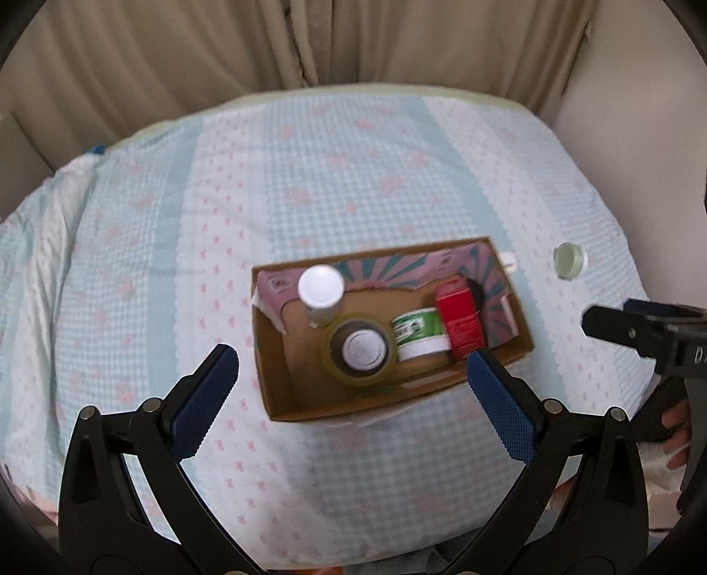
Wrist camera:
**Question:** Tell me: the spot at (307, 231) or the spot at (356, 492), which is nearer the camera?
1) the spot at (356, 492)
2) the spot at (307, 231)
**Answer:** 1) the spot at (356, 492)

**Question:** which is deeper the spot at (443, 466) or the spot at (531, 97)
1) the spot at (531, 97)
2) the spot at (443, 466)
**Answer:** 1) the spot at (531, 97)

**Question:** So how far away from us is the spot at (200, 133) in this picture?
1) 21 inches
2) 12 inches
**Answer:** 1) 21 inches

**Question:** I need to know which is nearer the camera, the spot at (372, 197) or the spot at (578, 181).
1) the spot at (372, 197)
2) the spot at (578, 181)
**Answer:** 1) the spot at (372, 197)

**Question:** Kindly provide the distance between the spot at (578, 181) and the spot at (307, 231).
1) 31 inches
2) 17 inches
**Answer:** 1) 31 inches

